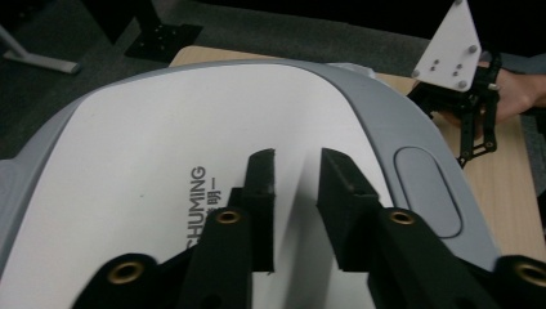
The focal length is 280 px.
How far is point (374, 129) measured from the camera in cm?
13.1

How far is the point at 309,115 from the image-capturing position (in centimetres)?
14.0

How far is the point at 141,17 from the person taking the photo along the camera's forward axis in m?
1.460

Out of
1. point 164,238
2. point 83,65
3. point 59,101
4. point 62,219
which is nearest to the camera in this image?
point 164,238

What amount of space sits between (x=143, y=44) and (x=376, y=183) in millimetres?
1829

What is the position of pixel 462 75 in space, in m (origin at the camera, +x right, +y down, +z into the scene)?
(0.183, -0.077, 0.267)

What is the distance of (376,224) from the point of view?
0.233ft

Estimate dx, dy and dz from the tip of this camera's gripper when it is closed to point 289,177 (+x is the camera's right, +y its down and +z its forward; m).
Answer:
(-0.003, 0.001, -0.005)

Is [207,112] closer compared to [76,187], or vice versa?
[76,187]

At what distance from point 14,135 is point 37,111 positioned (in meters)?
0.157

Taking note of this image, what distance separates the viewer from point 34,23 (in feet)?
5.949

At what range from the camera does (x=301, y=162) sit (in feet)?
0.368

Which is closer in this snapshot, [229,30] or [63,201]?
[63,201]

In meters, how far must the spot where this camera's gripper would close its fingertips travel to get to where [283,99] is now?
0.043

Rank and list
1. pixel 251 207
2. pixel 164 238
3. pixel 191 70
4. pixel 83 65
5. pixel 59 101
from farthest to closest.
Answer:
pixel 83 65 > pixel 59 101 > pixel 191 70 > pixel 164 238 > pixel 251 207

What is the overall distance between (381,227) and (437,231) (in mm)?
54

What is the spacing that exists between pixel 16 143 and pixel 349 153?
171.4 cm

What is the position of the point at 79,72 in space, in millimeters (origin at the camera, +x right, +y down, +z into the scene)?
(-1080, -457, 1543)

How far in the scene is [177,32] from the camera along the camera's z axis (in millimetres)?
1639

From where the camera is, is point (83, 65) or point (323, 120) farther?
point (83, 65)

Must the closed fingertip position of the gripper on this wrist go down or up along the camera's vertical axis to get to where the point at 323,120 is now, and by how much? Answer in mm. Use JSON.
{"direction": "up", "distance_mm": 24}

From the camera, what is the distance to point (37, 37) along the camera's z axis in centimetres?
173.5

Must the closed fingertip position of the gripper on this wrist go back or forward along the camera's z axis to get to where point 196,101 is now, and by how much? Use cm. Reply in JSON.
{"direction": "forward", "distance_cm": 3.1}

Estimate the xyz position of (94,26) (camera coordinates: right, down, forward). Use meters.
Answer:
(-1.140, -0.820, 1.770)

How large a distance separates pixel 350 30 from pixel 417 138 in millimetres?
1676

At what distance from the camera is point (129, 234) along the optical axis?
9.5cm

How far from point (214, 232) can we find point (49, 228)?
0.309 feet
